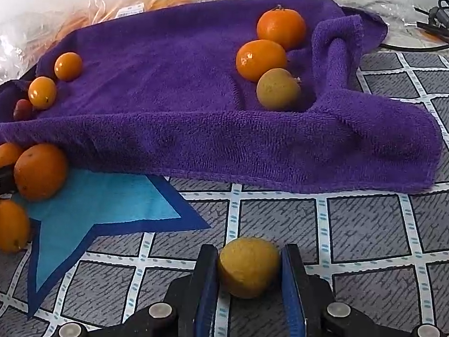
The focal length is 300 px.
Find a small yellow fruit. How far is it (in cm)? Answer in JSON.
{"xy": [249, 262], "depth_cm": 10.7}
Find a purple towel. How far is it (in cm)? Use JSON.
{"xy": [160, 100], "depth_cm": 21.3}
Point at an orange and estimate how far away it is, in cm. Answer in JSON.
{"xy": [257, 56], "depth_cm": 19.5}
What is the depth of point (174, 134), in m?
0.145
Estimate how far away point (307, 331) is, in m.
0.071
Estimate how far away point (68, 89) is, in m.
0.262
